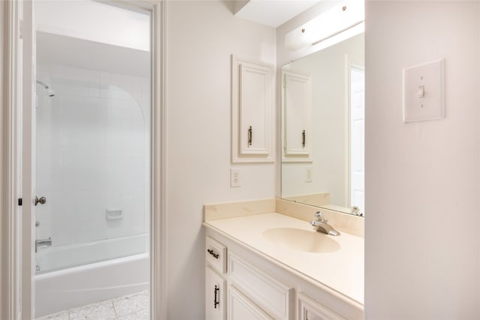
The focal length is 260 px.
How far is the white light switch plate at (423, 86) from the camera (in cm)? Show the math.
Endpoints: (424, 63), (424, 121)
Physical size: about 10.5 cm
Size in pixels = 121 - 63 = 58 px
Depth = focal length * physical size / size in pixels = 260 * 10.5 / 58 = 47.1 cm
